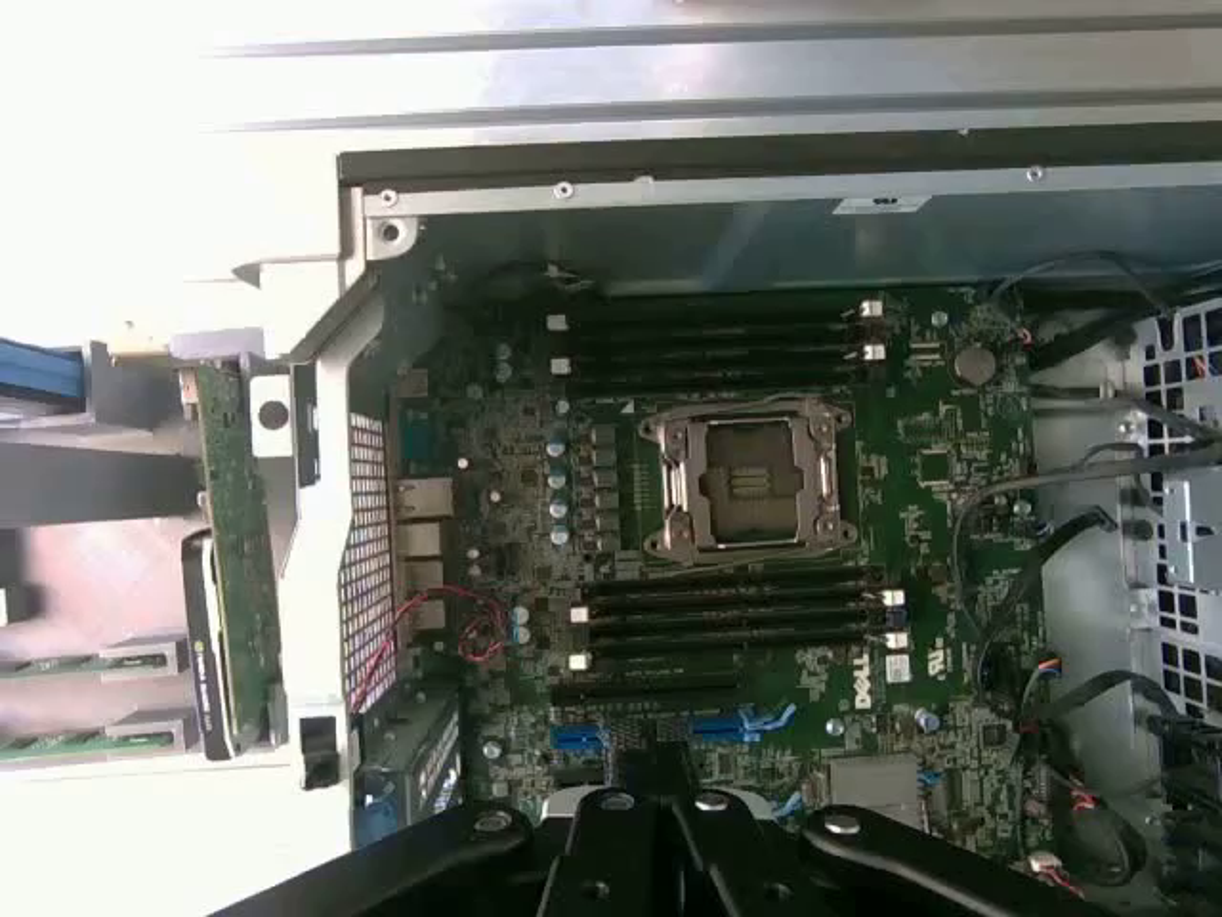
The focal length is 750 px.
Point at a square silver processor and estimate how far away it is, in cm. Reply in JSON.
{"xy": [749, 469], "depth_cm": 36.0}
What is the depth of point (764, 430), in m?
0.360
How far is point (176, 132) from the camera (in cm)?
38.0
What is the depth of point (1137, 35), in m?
0.383
